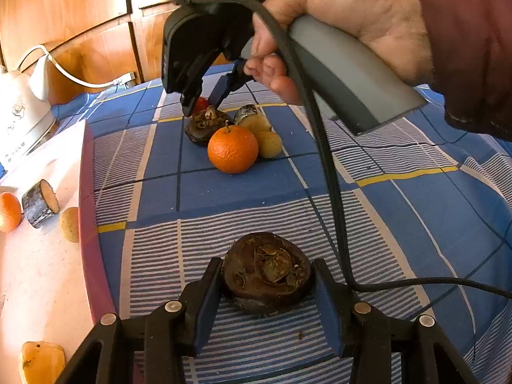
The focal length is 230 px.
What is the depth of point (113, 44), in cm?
29.0
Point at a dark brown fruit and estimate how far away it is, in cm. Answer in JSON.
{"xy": [267, 274], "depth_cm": 9.8}
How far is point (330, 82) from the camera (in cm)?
8.7
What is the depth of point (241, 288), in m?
0.096
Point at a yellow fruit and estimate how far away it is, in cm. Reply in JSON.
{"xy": [269, 141], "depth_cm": 18.1}
